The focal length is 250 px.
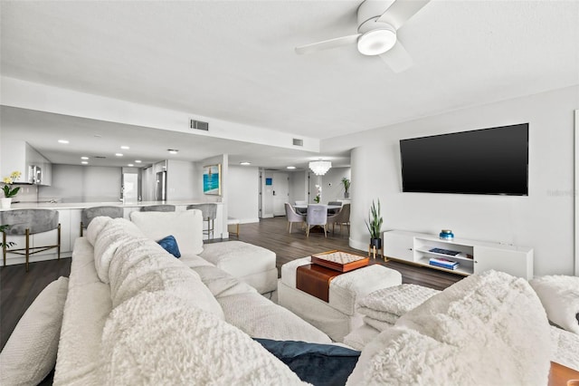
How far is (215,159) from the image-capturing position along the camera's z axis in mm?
6719

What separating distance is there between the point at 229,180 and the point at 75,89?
5.95 metres

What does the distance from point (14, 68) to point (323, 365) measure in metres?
3.61

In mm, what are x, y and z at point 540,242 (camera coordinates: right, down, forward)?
(3010, 591, 3045)

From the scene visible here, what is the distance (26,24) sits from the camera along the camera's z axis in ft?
5.87

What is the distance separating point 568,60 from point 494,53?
2.52 ft

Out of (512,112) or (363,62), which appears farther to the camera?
(512,112)

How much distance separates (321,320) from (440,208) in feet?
9.66

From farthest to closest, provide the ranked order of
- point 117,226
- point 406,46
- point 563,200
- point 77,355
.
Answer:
point 563,200, point 406,46, point 117,226, point 77,355

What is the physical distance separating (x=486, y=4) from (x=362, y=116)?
2.39m

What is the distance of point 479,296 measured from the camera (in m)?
0.56

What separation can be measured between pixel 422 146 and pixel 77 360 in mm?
4312

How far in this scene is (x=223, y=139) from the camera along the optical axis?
4441 mm

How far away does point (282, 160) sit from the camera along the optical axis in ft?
24.3

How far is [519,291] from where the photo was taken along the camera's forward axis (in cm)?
59

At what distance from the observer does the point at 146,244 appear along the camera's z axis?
1188 mm

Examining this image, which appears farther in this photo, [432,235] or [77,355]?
[432,235]

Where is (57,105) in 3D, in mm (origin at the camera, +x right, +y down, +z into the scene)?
(-2641, -994, 2891)

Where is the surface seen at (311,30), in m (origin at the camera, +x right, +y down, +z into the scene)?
(0.16, -1.21, 1.88)

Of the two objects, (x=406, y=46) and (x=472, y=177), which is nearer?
(x=406, y=46)

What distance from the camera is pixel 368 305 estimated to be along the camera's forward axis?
128 centimetres

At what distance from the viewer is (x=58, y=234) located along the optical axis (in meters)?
3.99

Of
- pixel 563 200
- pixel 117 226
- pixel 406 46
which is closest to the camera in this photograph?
pixel 117 226
